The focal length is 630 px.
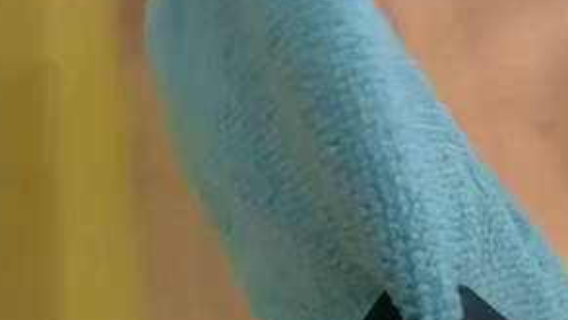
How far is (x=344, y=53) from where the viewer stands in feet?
0.371

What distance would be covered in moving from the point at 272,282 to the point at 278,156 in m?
0.026

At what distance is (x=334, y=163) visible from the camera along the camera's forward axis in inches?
4.08

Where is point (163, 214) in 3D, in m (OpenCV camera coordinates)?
(-0.040, 0.019, 0.223)

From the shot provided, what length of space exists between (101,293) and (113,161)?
4.6 centimetres

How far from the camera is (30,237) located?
7.98 inches

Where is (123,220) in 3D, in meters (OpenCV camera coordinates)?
(-0.052, 0.020, 0.216)

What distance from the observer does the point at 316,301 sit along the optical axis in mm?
112

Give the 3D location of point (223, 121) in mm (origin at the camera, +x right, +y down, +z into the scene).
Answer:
(-12, -8, 139)

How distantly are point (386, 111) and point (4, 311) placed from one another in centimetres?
13.9

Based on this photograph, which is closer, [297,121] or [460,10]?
[297,121]

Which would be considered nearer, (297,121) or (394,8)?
(297,121)

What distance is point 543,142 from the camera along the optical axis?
327 mm

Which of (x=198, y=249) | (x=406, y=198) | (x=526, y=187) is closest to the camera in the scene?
(x=406, y=198)

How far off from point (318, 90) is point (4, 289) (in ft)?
0.426

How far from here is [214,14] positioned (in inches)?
5.65

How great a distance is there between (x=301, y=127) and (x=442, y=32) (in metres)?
0.241

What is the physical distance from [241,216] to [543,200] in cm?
22.3

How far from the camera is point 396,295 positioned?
0.087 metres

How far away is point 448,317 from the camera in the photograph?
8.4 cm

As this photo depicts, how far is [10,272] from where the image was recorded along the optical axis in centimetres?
19.6

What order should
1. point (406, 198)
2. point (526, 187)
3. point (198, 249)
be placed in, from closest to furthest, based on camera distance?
point (406, 198) → point (198, 249) → point (526, 187)

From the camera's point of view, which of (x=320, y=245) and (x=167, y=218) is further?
(x=167, y=218)
